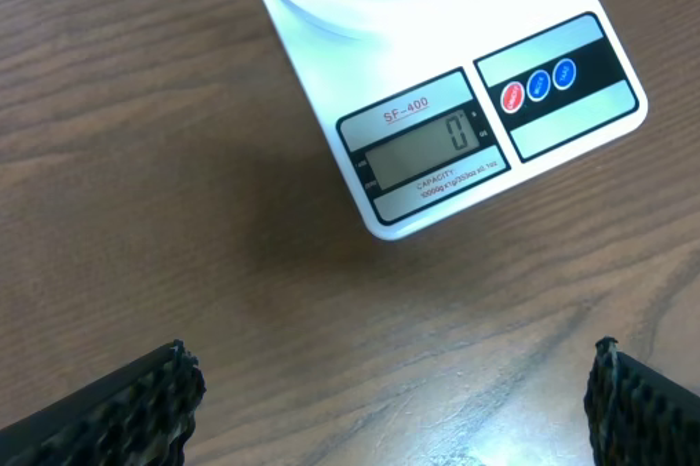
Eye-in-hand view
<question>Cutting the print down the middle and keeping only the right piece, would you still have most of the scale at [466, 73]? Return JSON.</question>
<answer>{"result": "yes"}</answer>
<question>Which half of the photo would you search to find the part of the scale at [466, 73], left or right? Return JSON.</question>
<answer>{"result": "right"}</answer>
